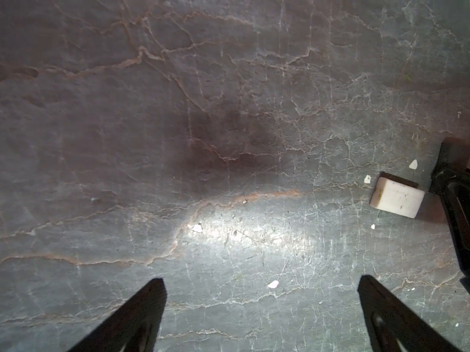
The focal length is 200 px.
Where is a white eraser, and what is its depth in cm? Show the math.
Position in the image: (396, 198)
Endpoints: (392, 212), (402, 184)
Apparent span = sqrt((402 - 392)^2 + (212 - 184)^2) = 30 px
Actual span: about 2.4 cm
Depth = focal length * actual span / apparent span = 200 * 2.4 / 30 = 16.0 cm
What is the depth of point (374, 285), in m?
0.084
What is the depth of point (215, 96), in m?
0.130
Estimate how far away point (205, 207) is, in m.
0.142
